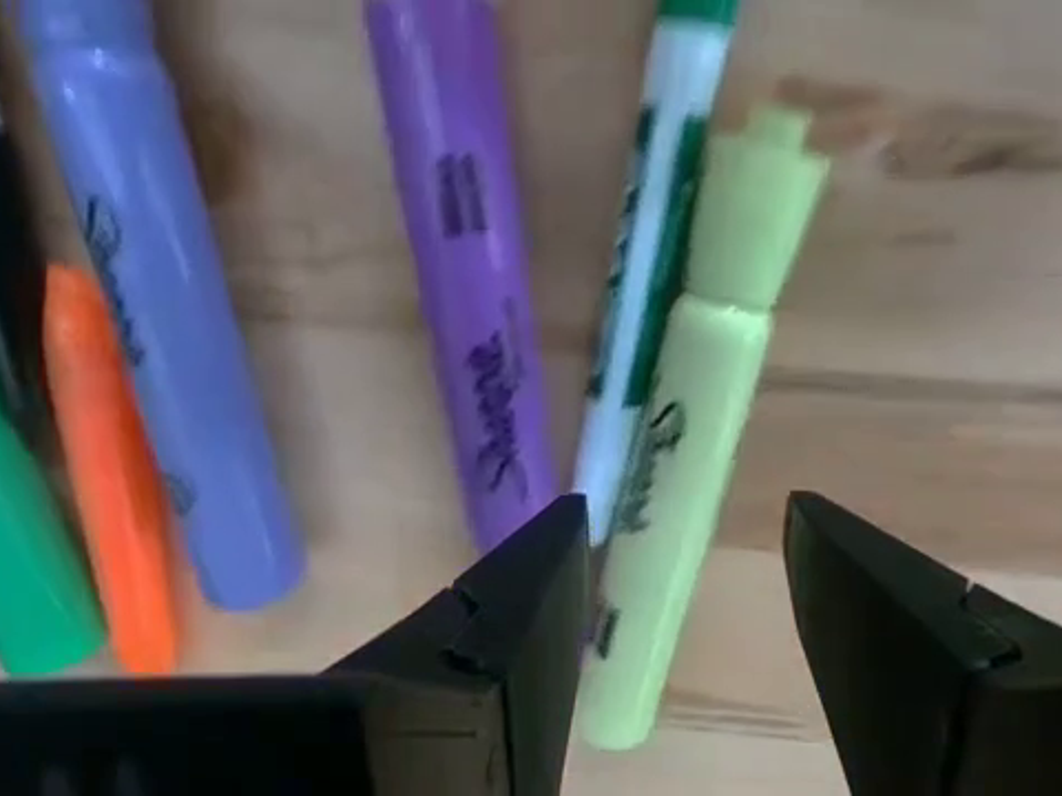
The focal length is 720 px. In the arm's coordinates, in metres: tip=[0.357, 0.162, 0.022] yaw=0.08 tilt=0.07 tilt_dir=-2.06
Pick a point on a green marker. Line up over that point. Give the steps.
Green marker: pixel (762, 180)
Spot straight below the gripper: (694, 470)
Error right in the image ≈ 0.008 m
Error up in the image ≈ 0.048 m
Image right, in the arm's axes = (cos(yaw), sin(yaw)) = (cos(0.08), sin(0.08)) = (0.997, 0.080)
Image up, in the arm's axes = (-sin(yaw), cos(yaw)) = (-0.080, 0.997)
Move = error right * image right + error up * image up = 0.008 * (0.997, 0.080) + 0.048 * (-0.080, 0.997) = (0.004, 0.048) m
Goal = tip + move = (0.357, 0.162) + (0.004, 0.048) = (0.361, 0.210) m
Length of the move = sqrt(0.004^2 + 0.048^2) = 0.048 m
Lined up to begin with (within 0.02 m)? 0.048 >= 0.02, so no
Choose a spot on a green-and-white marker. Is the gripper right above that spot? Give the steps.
Green-and-white marker: pixel (680, 85)
Spot straight below the gripper: (694, 470)
Error right in the image ≈ -0.004 m
Error up in the image ≈ 0.061 m
Image right, in the arm's axes = (cos(yaw), sin(yaw)) = (cos(0.08), sin(0.08)) = (0.997, 0.080)
Image up, in the arm's axes = (-sin(yaw), cos(yaw)) = (-0.080, 0.997)
Move = error right * image right + error up * image up = -0.004 * (0.997, 0.080) + 0.061 * (-0.080, 0.997) = (-0.009, 0.060) m
Goal = tip + move = (0.357, 0.162) + (-0.009, 0.060) = (0.348, 0.222) m
Length of the move = sqrt((-0.009)^2 + 0.060^2) = 0.061 m
Lined up (within 0.02 m)? 0.061 >= 0.02, so no
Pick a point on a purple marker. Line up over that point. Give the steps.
Purple marker: pixel (105, 87)
Spot straight below the gripper: (694, 470)
Error right in the image ≈ -0.085 m
Error up in the image ≈ 0.060 m
Image right, in the arm's axes = (cos(yaw), sin(yaw)) = (cos(0.08), sin(0.08)) = (0.997, 0.080)
Image up, in the arm's axes = (-sin(yaw), cos(yaw)) = (-0.080, 0.997)
Move = error right * image right + error up * image up = -0.085 * (0.997, 0.080) + 0.060 * (-0.080, 0.997) = (-0.090, 0.053) m
Goal = tip + move = (0.357, 0.162) + (-0.090, 0.053) = (0.267, 0.215) m
Length of the move = sqrt((-0.090)^2 + 0.053^2) = 0.104 m
Lined up to begin with (within 0.02 m)? 0.104 >= 0.02, so no
